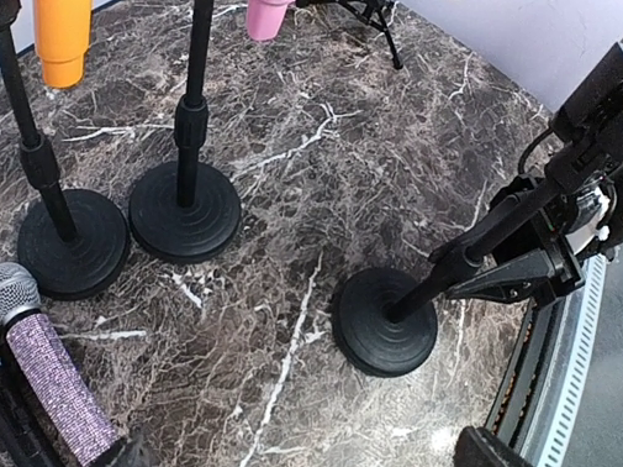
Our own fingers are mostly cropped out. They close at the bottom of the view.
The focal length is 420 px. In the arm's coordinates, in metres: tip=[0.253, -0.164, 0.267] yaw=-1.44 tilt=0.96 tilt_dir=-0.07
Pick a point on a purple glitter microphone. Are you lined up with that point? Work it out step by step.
Purple glitter microphone: pixel (74, 410)
Spot straight below the gripper: (219, 454)
Gap right in the image ≈ -0.112 m
Gap up in the image ≈ 0.021 m
Image right, in the arm's axes = (cos(yaw), sin(yaw)) = (cos(-1.44), sin(-1.44)) = (0.130, -0.991)
Image up, in the arm's axes = (-sin(yaw), cos(yaw)) = (0.991, 0.130)
Move = gap right × image right + gap up × image up = -0.112 × (0.130, -0.991) + 0.021 × (0.991, 0.130) = (0.006, 0.114) m
New position = tip + move = (0.253, -0.164) + (0.006, 0.114) = (0.259, -0.050) m
Distance to move = √(0.006² + 0.114²) = 0.114 m
Lined up (within 0.02 m)? 0.114 ≥ 0.02, so no
